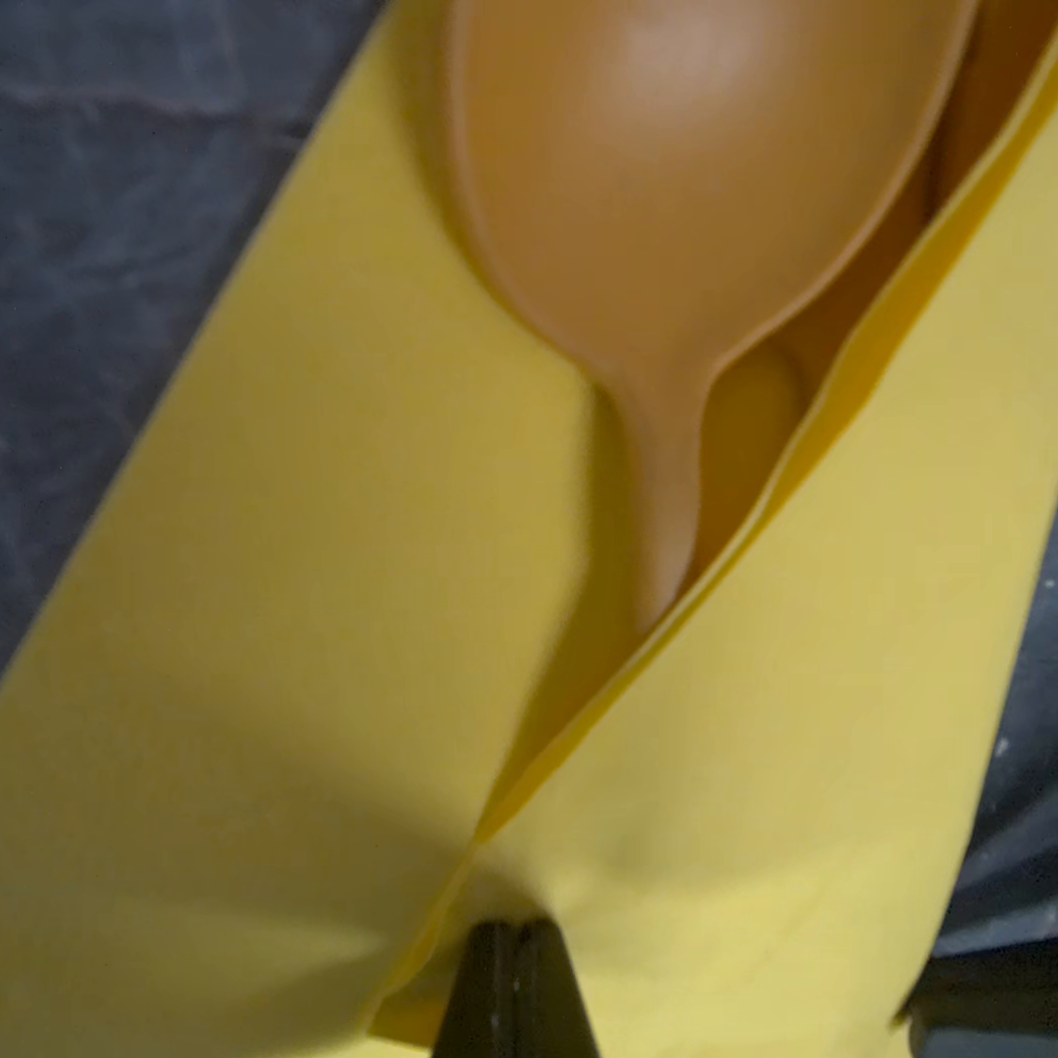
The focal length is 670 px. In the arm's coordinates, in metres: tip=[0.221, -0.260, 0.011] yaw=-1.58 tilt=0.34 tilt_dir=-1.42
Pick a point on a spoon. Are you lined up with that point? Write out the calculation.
Spoon: pixel (682, 147)
Spot straight below the gripper: (505, 969)
Gap right in the picture ≈ 0.014 m
Gap up in the picture ≈ 0.093 m
Picture right, in the arm's axes = (cos(yaw), sin(yaw)) = (cos(-1.58), sin(-1.58)) = (-0.009, -1.000)
Picture up, in the arm's axes = (-sin(yaw), cos(yaw)) = (1.000, -0.009)
Move = gap right × picture right + gap up × picture up = 0.014 × (-0.009, -1.000) + 0.093 × (1.000, -0.009) = (0.093, -0.015) m
Target = tip + move = (0.221, -0.260) + (0.093, -0.015) = (0.314, -0.275) m
Length of the move = √(0.093² + (-0.015)²) = 0.094 m
Lined up (within 0.02 m)? 0.094 ≥ 0.02, so no
